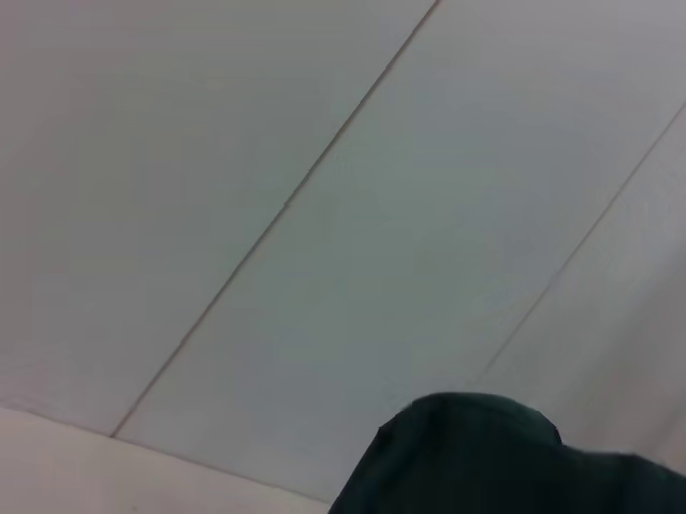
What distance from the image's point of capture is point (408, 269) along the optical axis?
60.5 centimetres

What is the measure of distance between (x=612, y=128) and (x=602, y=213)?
10.3cm

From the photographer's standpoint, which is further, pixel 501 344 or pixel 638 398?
pixel 638 398

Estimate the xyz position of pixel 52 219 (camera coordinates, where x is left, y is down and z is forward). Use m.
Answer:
(0.178, -0.023, 0.403)

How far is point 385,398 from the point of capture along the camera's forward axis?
668mm

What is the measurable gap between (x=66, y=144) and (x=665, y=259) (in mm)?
781

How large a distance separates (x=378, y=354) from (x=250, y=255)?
0.639 ft

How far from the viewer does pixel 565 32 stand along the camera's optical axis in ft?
1.96

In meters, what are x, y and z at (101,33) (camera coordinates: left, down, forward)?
(0.138, -0.128, 0.377)

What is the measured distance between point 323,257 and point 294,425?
0.17m

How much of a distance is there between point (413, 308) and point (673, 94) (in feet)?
1.28

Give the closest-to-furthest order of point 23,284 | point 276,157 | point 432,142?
1. point 23,284
2. point 276,157
3. point 432,142

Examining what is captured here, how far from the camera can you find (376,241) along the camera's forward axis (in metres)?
0.57

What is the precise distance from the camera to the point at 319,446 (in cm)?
64.0

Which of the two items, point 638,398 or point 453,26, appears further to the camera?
point 638,398

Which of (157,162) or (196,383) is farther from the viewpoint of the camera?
(196,383)

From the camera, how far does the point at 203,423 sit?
541 mm

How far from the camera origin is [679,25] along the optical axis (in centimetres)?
69.2

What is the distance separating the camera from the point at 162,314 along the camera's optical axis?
47.4cm

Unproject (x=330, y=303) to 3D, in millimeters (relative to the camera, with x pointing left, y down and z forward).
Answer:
(11, 40, 566)

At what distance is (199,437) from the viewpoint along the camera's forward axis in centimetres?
54.5

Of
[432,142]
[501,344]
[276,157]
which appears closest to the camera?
[276,157]

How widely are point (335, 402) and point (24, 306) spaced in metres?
0.31
